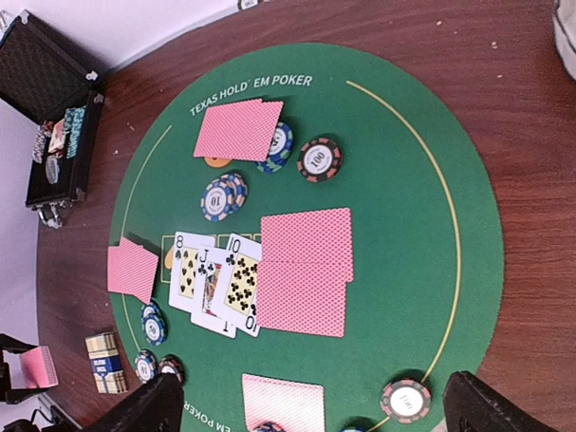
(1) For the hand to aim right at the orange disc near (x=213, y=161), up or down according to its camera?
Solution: The gripper should go up.
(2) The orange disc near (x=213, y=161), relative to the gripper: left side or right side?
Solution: Left, no doubt.
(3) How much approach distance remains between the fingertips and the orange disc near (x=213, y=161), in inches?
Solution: 10.9 in forward.
